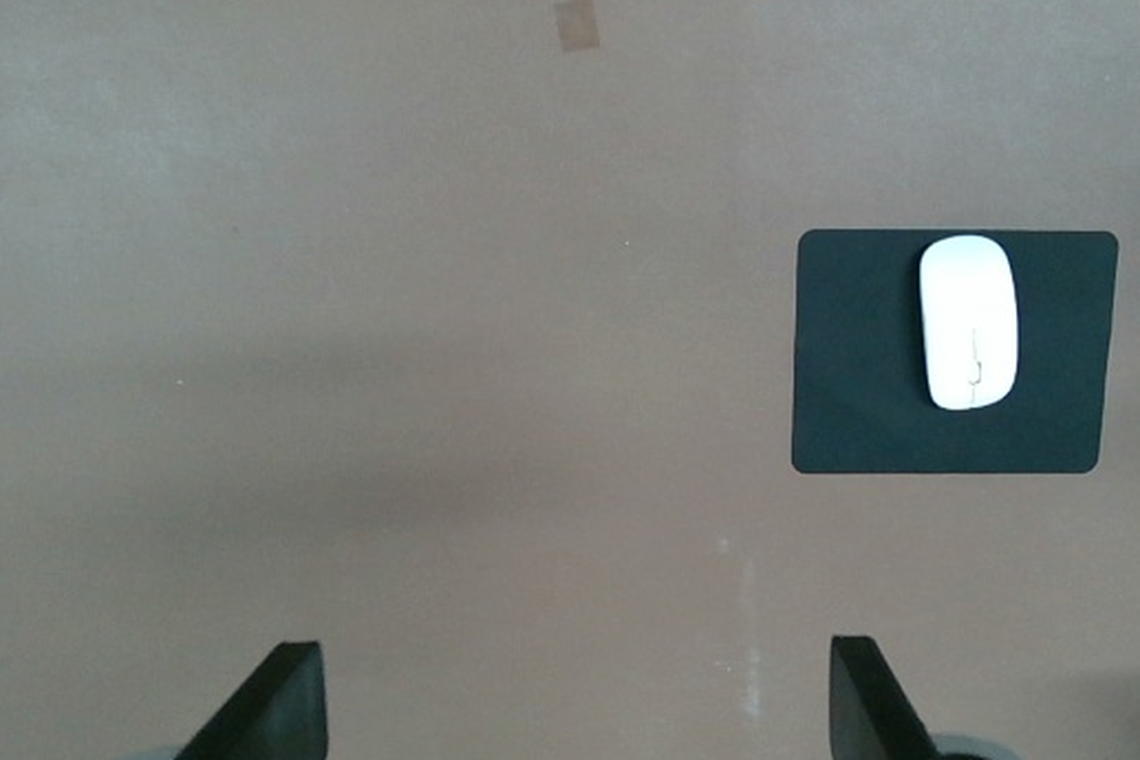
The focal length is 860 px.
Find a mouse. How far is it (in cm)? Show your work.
Pixel: (964, 272)
Edges: (963, 237), (976, 408)
Apparent size = √((976 - 963)² + (408 - 237)²) = 171 px
Actual size ≈ 10.9 cm
Depth = focal length · actual size / apparent size = 860 · 10.9 / 171 = 54.8 cm
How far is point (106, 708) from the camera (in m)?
0.596
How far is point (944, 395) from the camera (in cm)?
54.0
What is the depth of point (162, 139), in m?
0.531
